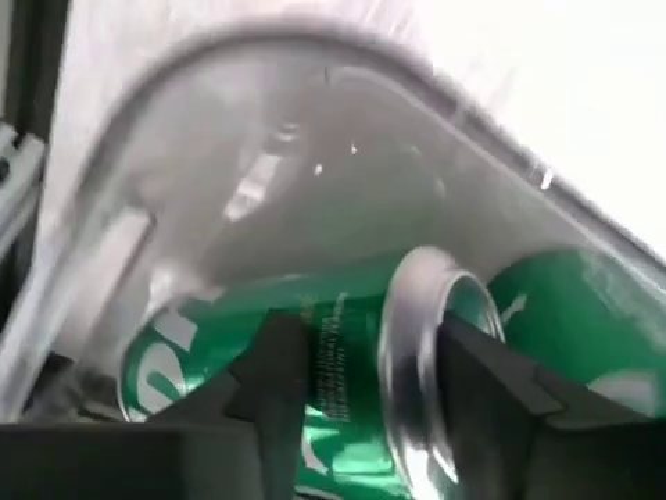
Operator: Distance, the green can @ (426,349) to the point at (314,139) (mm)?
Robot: 102 millimeters or so.
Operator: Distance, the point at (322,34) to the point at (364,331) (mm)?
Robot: 107 millimeters or so.
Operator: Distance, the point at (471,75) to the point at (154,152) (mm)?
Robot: 120 millimeters or so.
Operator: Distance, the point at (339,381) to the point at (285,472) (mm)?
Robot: 20 millimeters or so.
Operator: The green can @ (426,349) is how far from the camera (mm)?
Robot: 88 millimeters from the camera.
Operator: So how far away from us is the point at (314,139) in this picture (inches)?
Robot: 6.5 inches, roughly.
